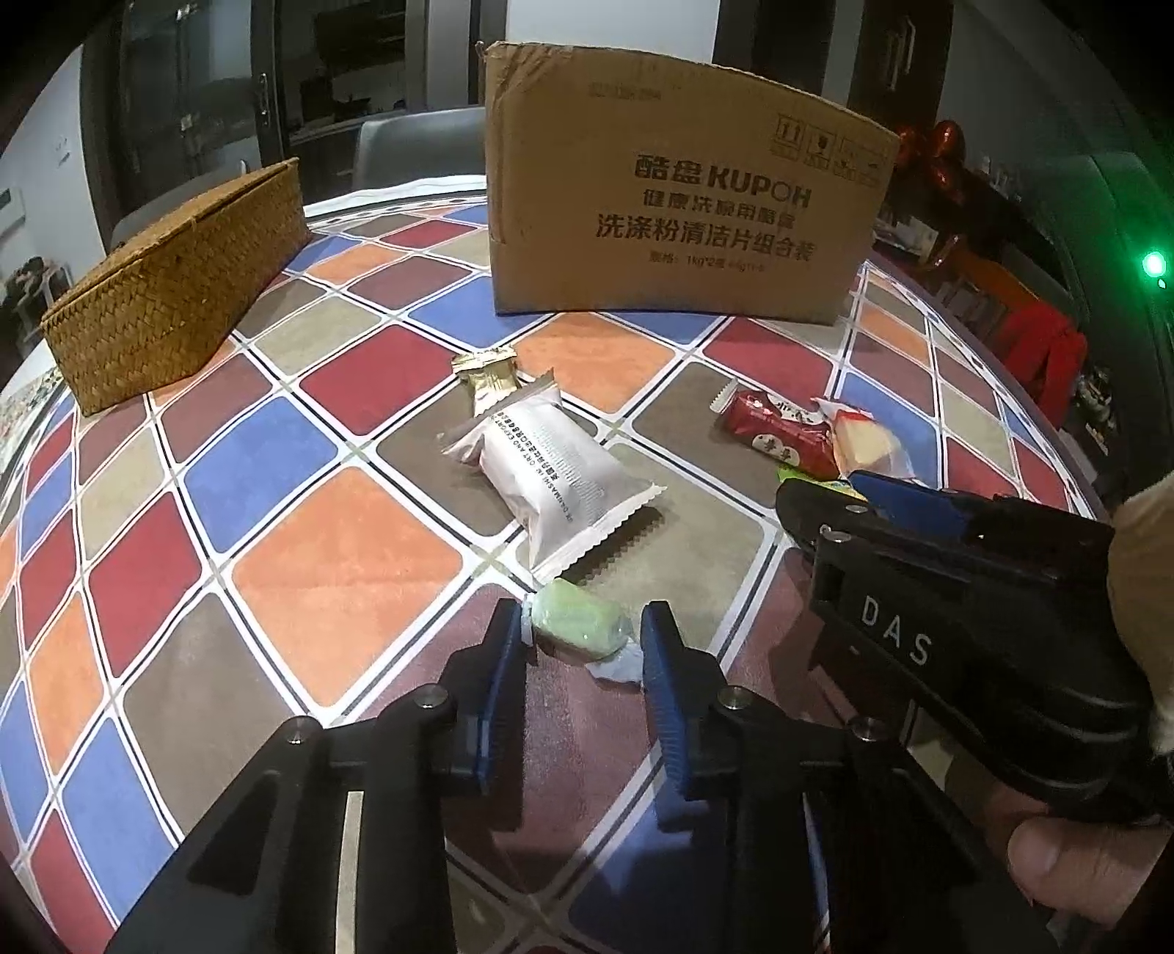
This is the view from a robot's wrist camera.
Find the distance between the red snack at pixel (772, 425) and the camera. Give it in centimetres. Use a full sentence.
Looking through the camera, the red snack at pixel (772, 425) is about 16.7cm away.
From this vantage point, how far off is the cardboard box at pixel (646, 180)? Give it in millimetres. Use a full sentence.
The cardboard box at pixel (646, 180) has a depth from the camera of 177mm.
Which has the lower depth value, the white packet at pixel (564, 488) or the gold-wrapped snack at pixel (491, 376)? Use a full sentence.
Of the gold-wrapped snack at pixel (491, 376) and the white packet at pixel (564, 488), the one nearer the lens is the white packet.
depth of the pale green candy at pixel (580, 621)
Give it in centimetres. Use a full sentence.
From where the picture was taken, the pale green candy at pixel (580, 621) is about 11.8cm away.
